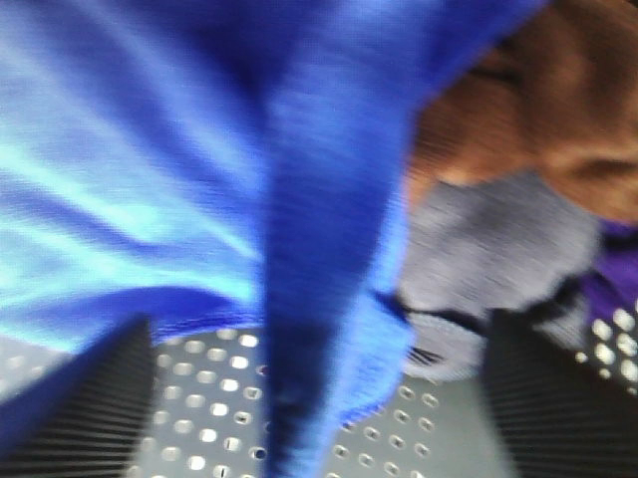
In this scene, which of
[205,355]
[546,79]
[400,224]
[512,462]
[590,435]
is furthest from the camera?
[205,355]

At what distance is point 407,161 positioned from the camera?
145mm

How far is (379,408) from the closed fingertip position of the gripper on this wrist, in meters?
0.102

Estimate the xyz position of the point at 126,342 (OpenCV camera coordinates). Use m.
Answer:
(-0.038, 0.025, 0.099)

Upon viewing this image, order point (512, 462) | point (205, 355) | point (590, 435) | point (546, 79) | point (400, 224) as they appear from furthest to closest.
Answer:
point (205, 355), point (400, 224), point (546, 79), point (512, 462), point (590, 435)

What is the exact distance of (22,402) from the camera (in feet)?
0.257

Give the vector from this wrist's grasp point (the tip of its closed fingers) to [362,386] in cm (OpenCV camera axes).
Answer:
(1.5, 2.5, 4.5)

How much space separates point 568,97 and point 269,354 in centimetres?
9.7

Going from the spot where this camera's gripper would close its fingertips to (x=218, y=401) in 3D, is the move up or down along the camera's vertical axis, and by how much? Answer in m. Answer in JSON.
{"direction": "down", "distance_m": 0.044}

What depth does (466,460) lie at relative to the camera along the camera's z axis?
203 millimetres

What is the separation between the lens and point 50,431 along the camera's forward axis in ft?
0.235

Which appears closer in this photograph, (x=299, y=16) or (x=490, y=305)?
(x=299, y=16)

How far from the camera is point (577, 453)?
0.079 m

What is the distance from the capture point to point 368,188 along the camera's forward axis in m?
0.119

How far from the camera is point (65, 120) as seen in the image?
0.148m

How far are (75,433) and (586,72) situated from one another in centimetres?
13.3

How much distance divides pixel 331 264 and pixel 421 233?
0.059 meters

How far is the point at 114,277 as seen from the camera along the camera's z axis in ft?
0.626

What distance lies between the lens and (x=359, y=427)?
20.4 centimetres

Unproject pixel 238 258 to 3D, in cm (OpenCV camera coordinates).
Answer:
(-2.9, 1.5, 18.5)

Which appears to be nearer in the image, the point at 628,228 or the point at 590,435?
the point at 590,435

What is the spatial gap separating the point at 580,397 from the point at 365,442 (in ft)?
0.463

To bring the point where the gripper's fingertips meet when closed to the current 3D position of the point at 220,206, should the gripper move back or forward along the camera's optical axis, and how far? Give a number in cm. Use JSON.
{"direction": "forward", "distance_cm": 3.2}

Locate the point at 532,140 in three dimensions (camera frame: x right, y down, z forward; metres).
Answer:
(0.058, -0.021, 0.134)

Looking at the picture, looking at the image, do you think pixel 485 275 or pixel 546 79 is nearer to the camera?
pixel 546 79

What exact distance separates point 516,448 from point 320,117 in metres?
0.082

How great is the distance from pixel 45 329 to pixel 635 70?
0.212 m
